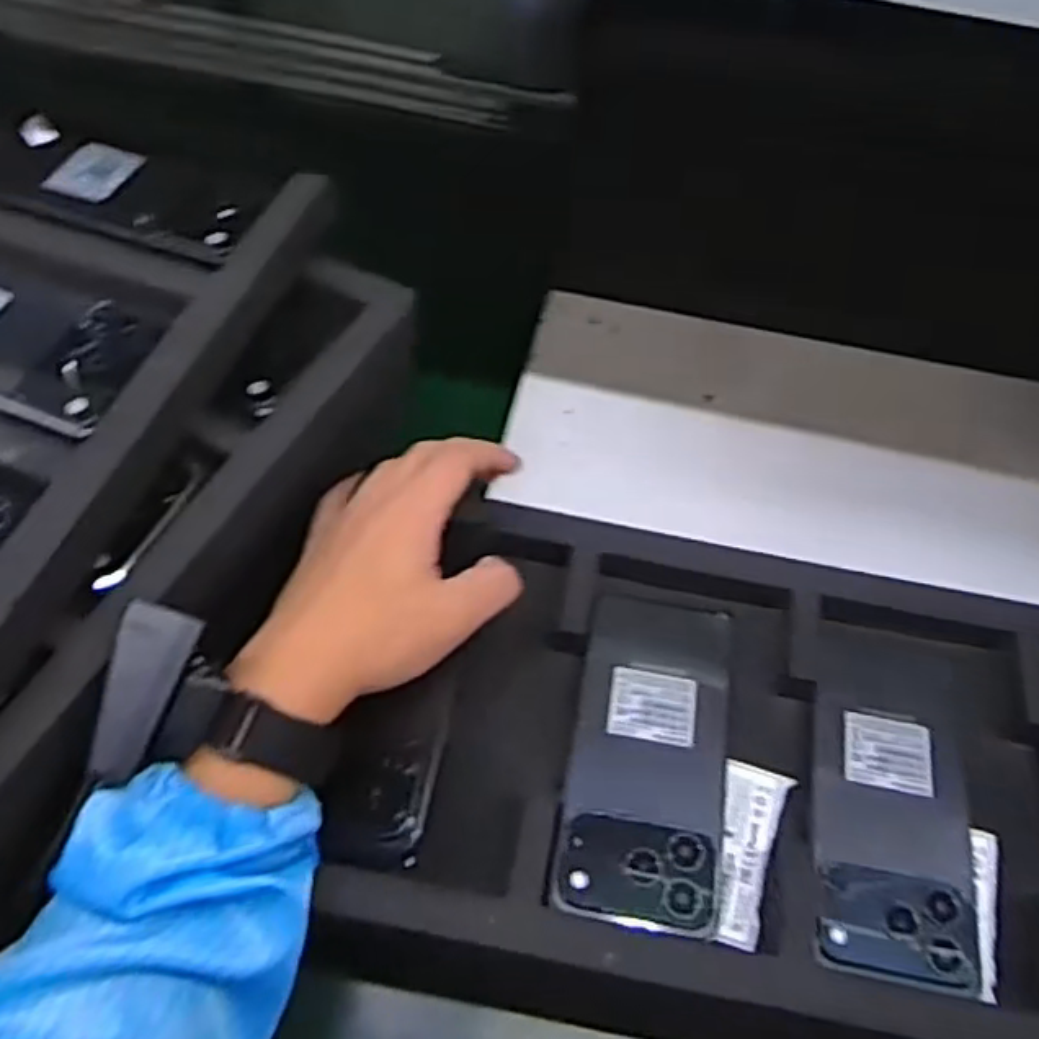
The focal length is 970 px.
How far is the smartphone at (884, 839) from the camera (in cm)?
44.6
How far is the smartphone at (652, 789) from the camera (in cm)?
45.9
